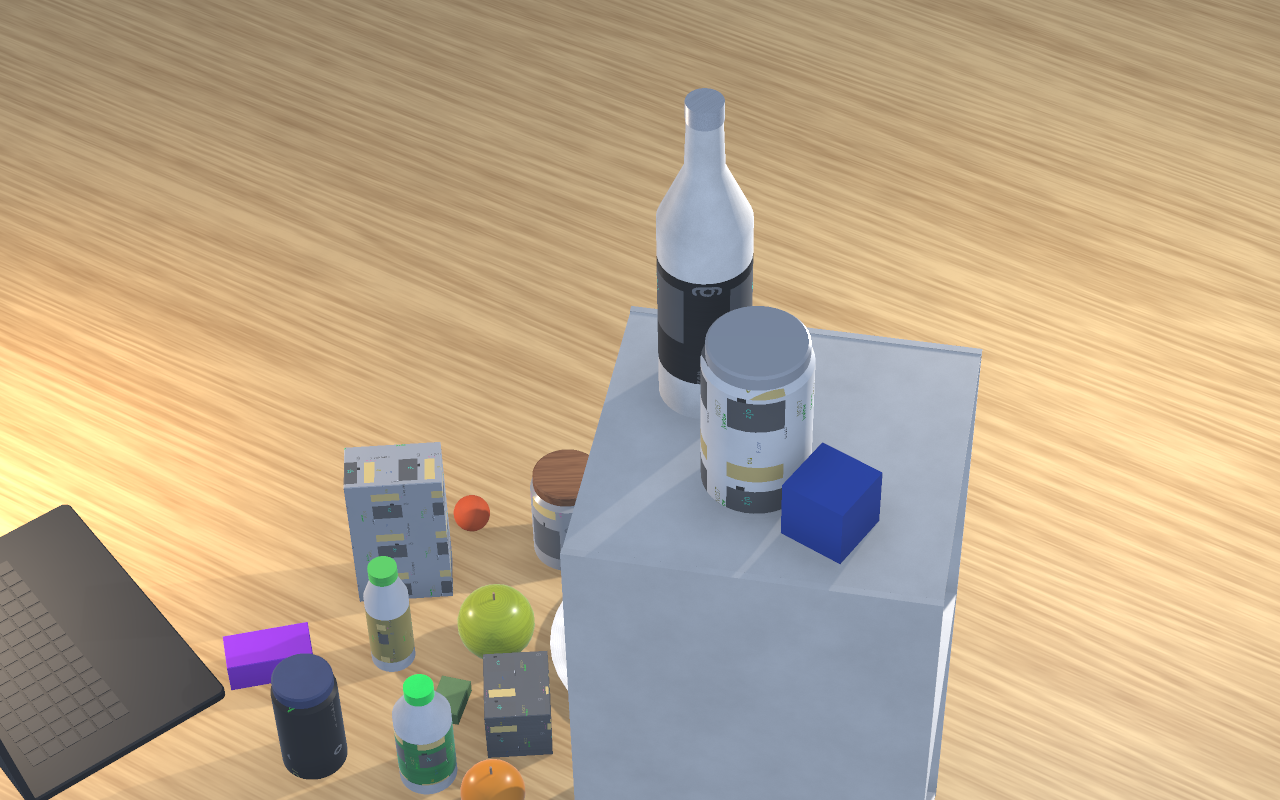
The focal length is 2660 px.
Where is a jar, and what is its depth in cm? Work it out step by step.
Location: (308, 716)
Edges: (276, 721), (341, 711)
Span in pixels = sqrt((341 - 276)^2 + (721 - 711)^2) = 66 px
Real span ≈ 6.4 cm
Distance from the camera = focal length * real span / span in pixels = 2660 * 6.4 / 66 = 257.9 cm
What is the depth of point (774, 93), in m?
3.43
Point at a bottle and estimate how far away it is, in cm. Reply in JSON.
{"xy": [388, 616], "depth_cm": 271.1}
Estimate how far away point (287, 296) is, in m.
3.18
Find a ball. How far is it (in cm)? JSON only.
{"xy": [471, 513], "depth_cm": 288.2}
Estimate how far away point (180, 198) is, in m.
3.31
